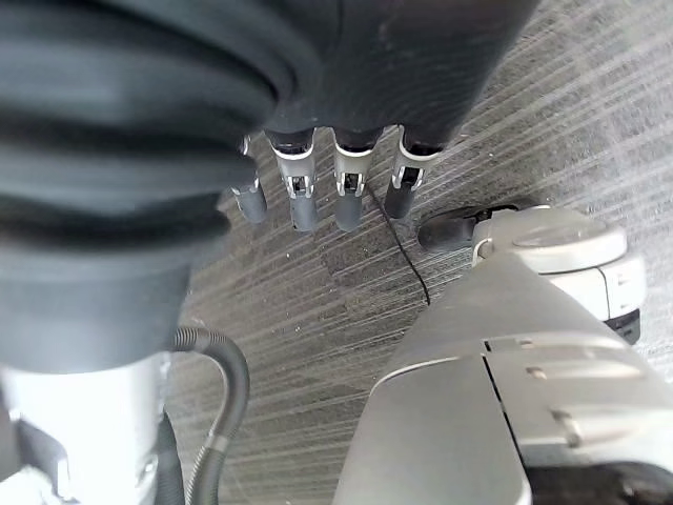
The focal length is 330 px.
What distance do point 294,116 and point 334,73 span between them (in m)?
0.021

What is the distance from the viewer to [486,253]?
32.8cm

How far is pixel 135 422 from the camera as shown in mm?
74

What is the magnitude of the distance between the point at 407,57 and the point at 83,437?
0.335ft

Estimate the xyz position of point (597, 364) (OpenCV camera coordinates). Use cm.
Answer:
(10.1, 3.5, 12.1)

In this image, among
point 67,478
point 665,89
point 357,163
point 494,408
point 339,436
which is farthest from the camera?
point 339,436

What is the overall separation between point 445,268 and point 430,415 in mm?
525

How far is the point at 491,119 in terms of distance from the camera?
519 millimetres

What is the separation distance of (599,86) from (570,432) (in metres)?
0.576

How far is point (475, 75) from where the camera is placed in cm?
7.9

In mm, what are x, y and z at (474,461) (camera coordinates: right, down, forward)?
(44, 55, 95)

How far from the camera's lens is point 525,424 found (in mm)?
103

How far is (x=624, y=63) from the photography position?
17.67 inches

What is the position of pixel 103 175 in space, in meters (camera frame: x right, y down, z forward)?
(-0.030, -0.013, 0.046)

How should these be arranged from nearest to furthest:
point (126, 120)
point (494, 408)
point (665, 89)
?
point (126, 120) → point (494, 408) → point (665, 89)

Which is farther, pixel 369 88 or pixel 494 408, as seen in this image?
pixel 494 408

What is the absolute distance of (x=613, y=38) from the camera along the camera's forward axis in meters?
0.445

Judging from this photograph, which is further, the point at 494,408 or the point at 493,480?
the point at 494,408

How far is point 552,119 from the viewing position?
493 mm

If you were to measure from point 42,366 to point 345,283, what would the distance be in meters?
0.642

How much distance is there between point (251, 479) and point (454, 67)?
1.104 metres

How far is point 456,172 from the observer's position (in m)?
0.555

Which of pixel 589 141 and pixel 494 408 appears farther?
pixel 589 141
